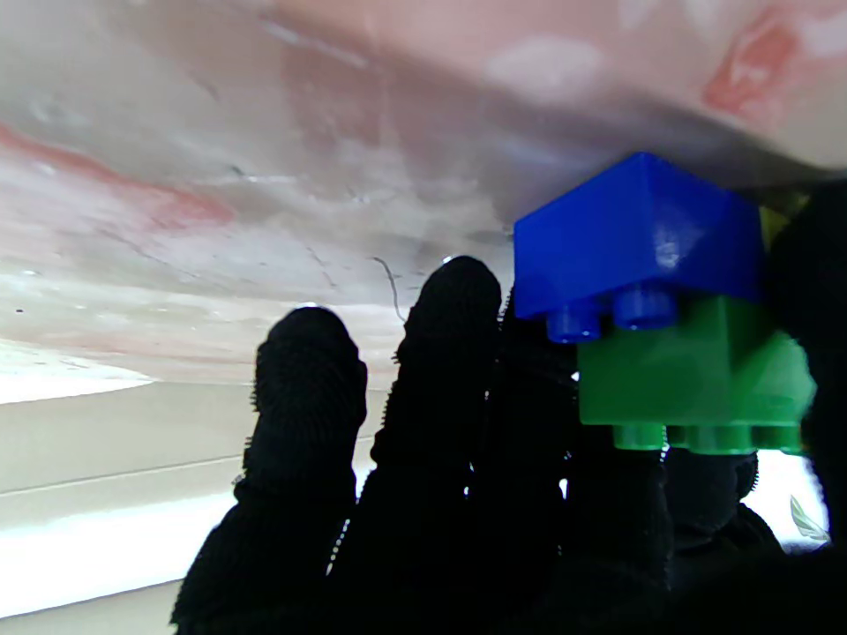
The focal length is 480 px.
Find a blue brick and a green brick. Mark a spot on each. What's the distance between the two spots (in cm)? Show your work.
Blue brick: at (644, 239), depth ≈ 6.6 cm
Green brick: at (700, 384), depth ≈ 7.2 cm
Gap in the image plane ≈ 2.3 cm
Depth gap = 7.2 − 6.6 = 0.6 cm
Distance = √(gap in the image plane² + depth gap²) = √(2.3² + 0.6²) = 2.4 cm
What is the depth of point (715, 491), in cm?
19.5
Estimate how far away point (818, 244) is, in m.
0.070
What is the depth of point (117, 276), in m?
0.128
